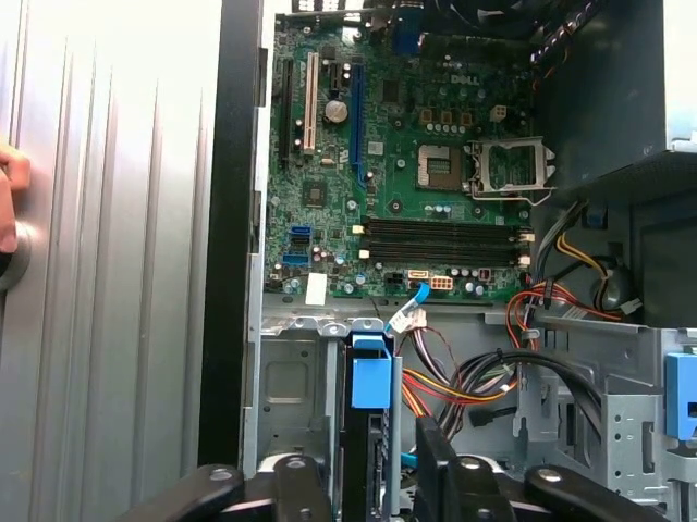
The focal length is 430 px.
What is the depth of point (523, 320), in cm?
37.6
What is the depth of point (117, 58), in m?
0.381
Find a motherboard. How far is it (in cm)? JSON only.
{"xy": [398, 165], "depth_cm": 38.1}
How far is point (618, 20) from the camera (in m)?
0.299
